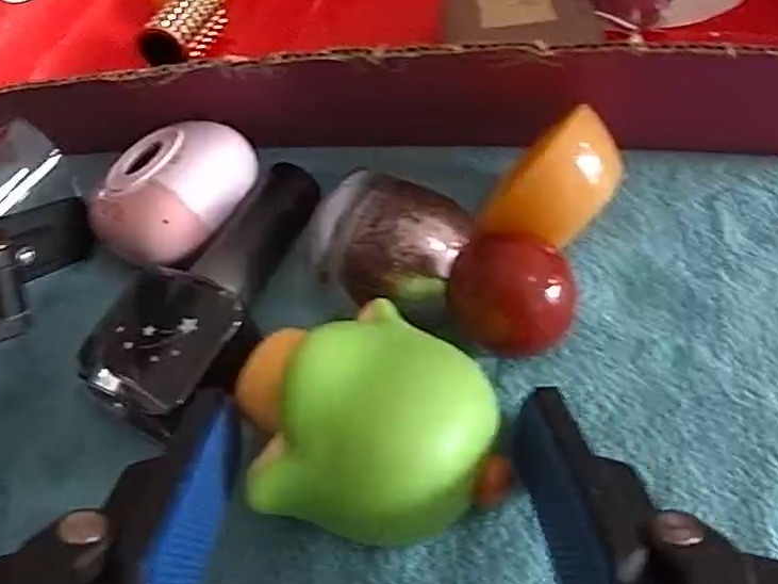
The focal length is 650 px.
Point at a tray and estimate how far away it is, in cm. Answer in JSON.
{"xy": [482, 106], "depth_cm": 16.0}
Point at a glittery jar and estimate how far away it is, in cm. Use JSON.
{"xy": [392, 239], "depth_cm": 13.4}
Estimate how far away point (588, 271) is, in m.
0.15
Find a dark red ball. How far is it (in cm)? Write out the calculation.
Position in the image: (514, 292)
Edges: (448, 289), (576, 302)
Apparent size = sqrt((576 - 448)^2 + (302 - 289)^2) = 129 px
Physical size: about 2.6 cm
Distance from the camera = focal length * physical size / apparent size = 650 * 2.6 / 129 = 13.1 cm
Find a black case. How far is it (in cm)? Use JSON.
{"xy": [163, 351], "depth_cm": 13.4}
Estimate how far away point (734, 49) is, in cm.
12.1
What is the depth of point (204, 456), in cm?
9.4
